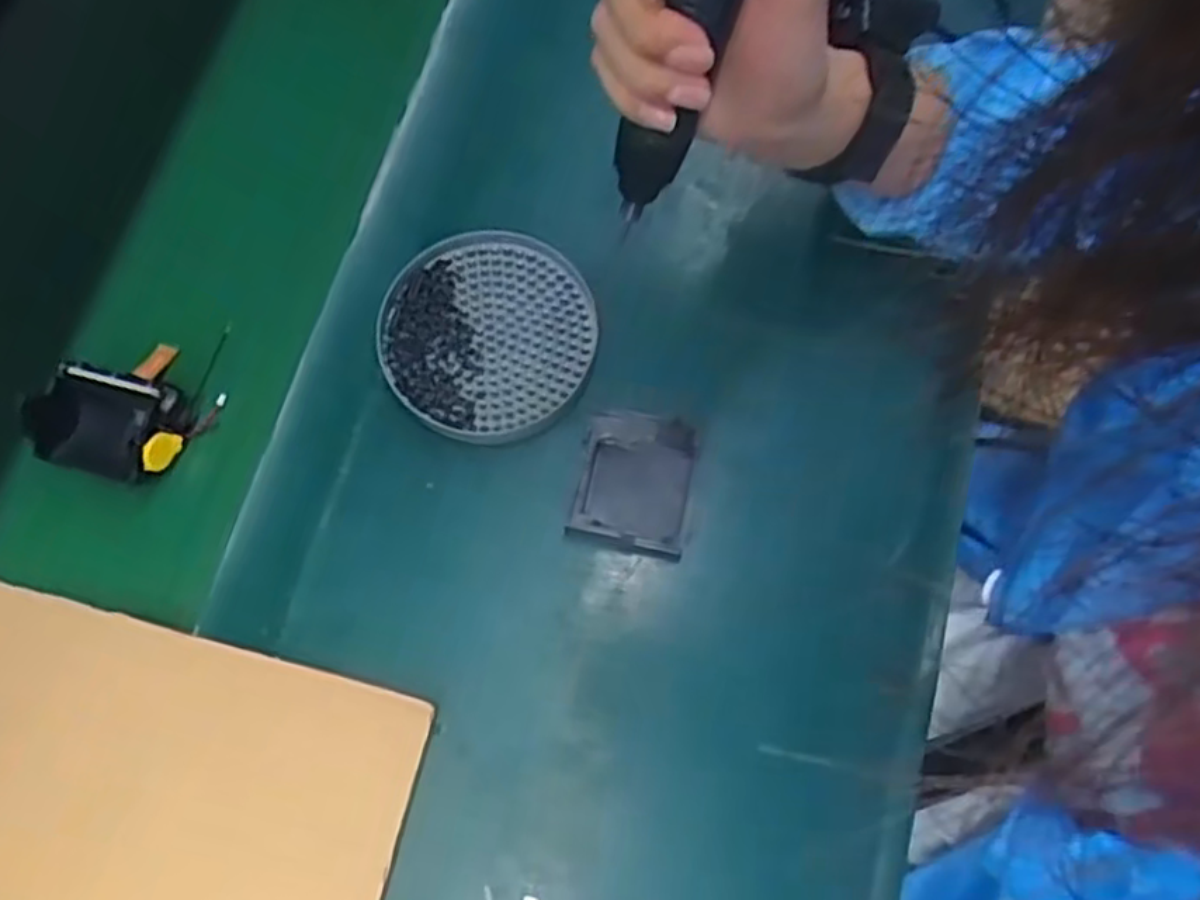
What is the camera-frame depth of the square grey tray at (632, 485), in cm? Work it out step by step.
Edges: (654, 414), (623, 549)
Real size parallel to the image plane ≈ 7.1 cm
Size in pixels = sqrt((654 - 623)^2 + (549 - 414)^2) = 139 px
Focal length ≈ 870 px
Depth = focal length * real size / size in pixels = 870 * 7.1 / 139 = 44.4 cm
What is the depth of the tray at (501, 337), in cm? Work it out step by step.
Edges: (376, 337), (598, 337)
Real size parallel to the image plane ≈ 11.9 cm
Size in pixels = 598 - 376 = 222 px
Depth = focal length * real size / size in pixels = 870 * 11.9 / 222 = 46.6 cm
